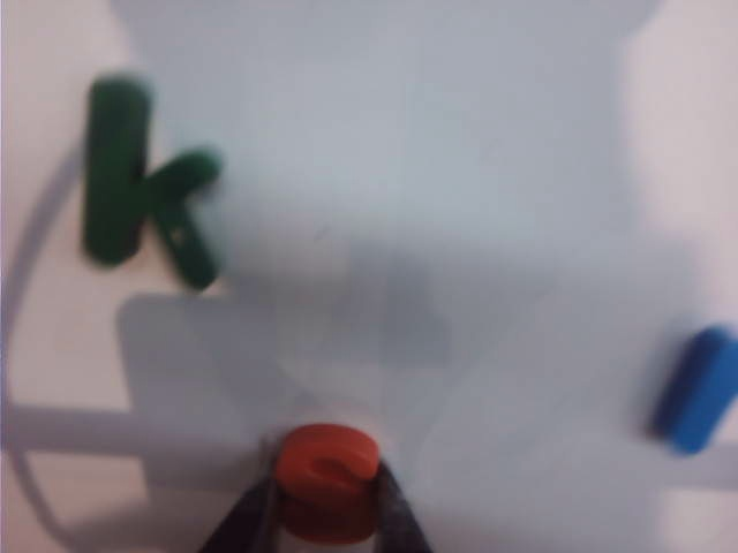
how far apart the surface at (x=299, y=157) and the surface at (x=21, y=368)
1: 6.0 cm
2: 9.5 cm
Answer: 1
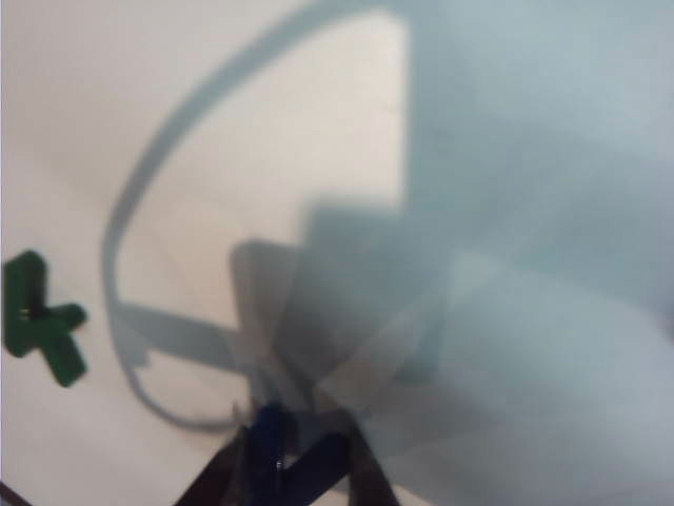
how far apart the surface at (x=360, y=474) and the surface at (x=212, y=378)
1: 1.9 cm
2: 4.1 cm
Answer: 2
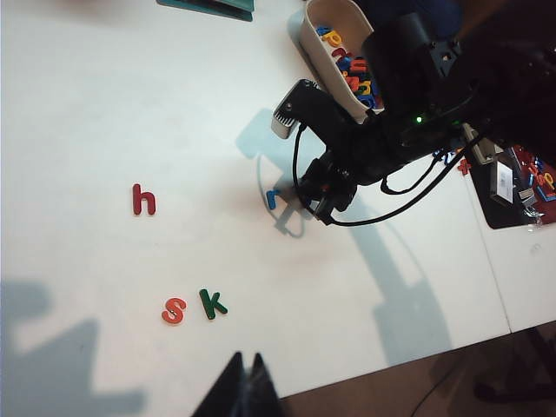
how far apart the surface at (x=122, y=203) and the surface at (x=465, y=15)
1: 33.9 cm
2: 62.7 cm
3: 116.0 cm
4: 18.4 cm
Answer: 2
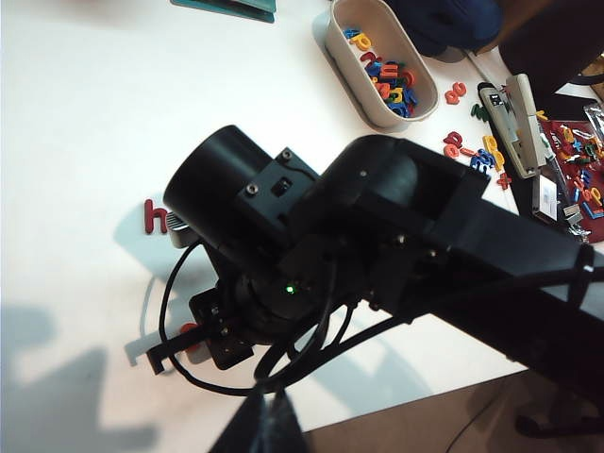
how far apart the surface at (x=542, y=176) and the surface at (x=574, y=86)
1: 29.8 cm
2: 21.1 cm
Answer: 1
